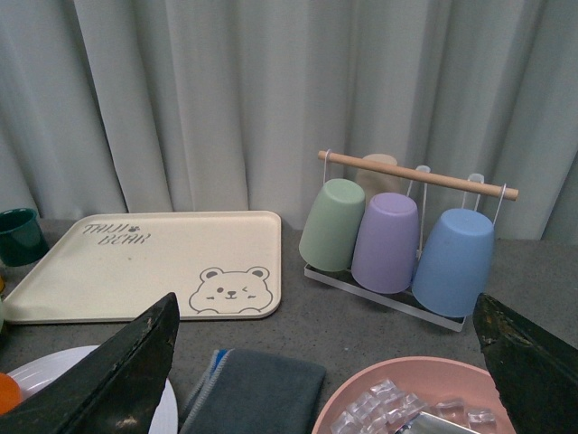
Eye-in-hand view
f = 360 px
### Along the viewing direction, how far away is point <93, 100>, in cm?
around 58.4cm

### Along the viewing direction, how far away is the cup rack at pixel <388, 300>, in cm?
around 48.5cm

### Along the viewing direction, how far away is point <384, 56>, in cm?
around 53.0cm

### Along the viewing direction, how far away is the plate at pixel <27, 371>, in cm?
around 37.9cm

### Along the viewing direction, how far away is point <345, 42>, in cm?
around 52.0cm

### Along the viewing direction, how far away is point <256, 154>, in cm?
around 62.7cm

